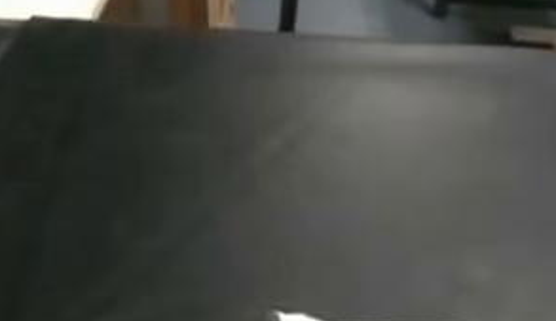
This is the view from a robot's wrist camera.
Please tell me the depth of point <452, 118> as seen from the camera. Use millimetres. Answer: ~360 millimetres
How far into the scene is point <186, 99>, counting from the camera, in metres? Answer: ~0.357 metres
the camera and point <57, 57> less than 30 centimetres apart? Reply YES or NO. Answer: NO
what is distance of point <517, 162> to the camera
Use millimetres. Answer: ~333 millimetres
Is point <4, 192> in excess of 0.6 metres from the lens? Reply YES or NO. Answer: NO
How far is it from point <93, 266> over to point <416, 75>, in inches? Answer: ~9.2 inches
